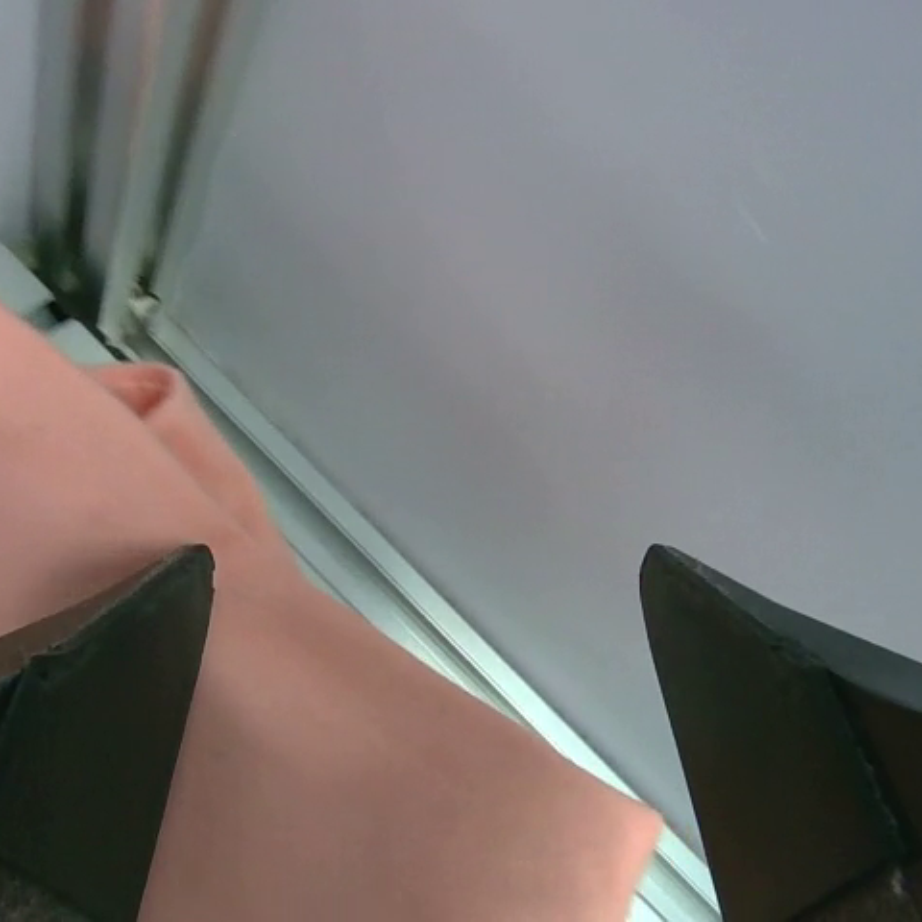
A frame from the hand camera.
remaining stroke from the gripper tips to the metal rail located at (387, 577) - 4.7 cm.
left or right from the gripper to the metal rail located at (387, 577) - Left.
